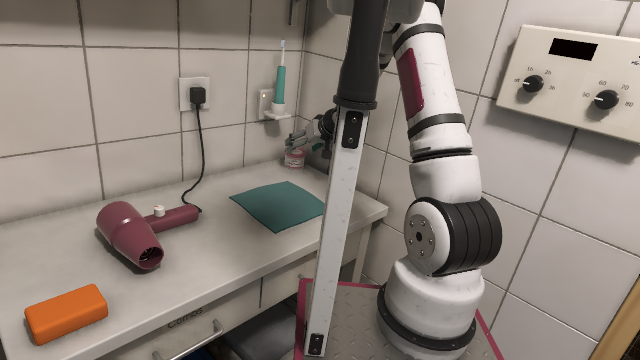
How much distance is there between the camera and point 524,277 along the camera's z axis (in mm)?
849

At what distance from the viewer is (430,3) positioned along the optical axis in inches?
23.72

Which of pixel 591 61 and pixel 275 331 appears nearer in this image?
pixel 591 61

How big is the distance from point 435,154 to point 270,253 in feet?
1.345

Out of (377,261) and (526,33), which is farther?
(377,261)

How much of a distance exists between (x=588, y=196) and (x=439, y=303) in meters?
0.415

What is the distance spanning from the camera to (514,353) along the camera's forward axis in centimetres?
90.6

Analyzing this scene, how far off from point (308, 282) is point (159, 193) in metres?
0.476

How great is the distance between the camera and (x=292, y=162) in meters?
1.187

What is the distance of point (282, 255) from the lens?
0.790m

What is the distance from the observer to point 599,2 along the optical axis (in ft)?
2.145

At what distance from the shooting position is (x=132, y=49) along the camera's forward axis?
81.8 centimetres

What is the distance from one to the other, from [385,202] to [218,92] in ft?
1.818

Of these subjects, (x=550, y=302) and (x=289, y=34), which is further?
(x=289, y=34)

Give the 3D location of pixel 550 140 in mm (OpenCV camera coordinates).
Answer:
(462, -79, 753)

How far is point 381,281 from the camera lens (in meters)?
1.158

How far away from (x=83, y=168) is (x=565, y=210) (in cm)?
103.4

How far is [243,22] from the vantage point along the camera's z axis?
98.3 cm

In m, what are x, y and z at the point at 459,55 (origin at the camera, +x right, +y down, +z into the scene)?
(0.312, -0.279, 0.841)

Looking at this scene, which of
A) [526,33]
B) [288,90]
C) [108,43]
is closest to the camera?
[526,33]

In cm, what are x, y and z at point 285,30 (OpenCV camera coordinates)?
(-10.0, -43.3, 108.8)

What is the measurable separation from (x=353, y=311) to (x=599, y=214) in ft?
1.669

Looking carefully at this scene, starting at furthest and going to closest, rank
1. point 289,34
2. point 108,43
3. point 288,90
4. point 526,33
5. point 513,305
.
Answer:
point 288,90 > point 289,34 > point 513,305 > point 108,43 > point 526,33
